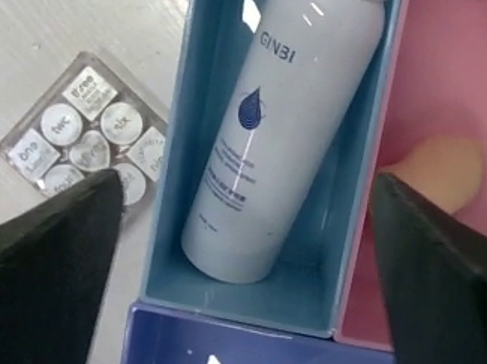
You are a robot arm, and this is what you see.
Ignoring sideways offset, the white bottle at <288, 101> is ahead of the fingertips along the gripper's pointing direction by 5.8 centimetres.
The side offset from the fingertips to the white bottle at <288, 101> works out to 1.3 centimetres to the right.
